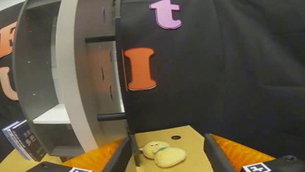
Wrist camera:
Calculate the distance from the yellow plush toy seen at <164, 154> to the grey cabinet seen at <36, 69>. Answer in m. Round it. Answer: About 0.71 m
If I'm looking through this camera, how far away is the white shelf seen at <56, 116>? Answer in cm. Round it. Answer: About 56 cm
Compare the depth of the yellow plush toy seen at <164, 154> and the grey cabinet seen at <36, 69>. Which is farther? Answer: The yellow plush toy
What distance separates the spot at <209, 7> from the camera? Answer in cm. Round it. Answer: About 102 cm
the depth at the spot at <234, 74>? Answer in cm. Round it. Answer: About 104 cm
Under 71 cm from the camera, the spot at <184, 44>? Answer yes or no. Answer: No
